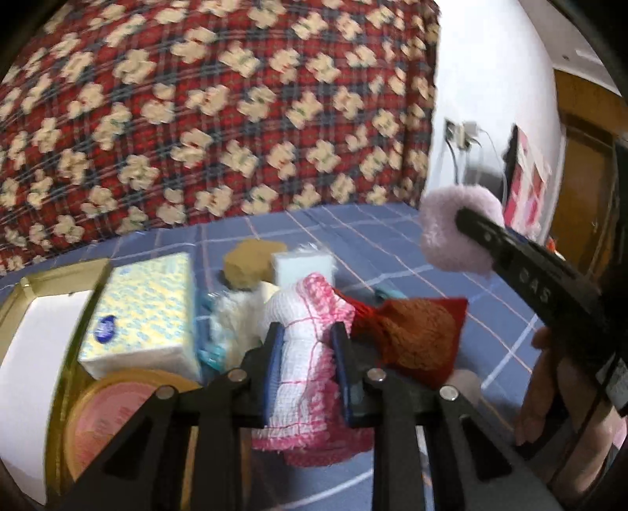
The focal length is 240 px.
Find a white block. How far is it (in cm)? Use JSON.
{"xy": [302, 267], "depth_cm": 22.9}
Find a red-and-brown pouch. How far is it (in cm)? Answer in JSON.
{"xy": [416, 334], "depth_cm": 17.0}
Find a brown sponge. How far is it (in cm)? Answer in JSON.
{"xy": [251, 263], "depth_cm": 25.0}
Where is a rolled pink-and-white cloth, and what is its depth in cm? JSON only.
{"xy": [300, 354], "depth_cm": 10.3}
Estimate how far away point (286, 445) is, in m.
0.072
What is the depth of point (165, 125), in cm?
31.1
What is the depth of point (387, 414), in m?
0.057
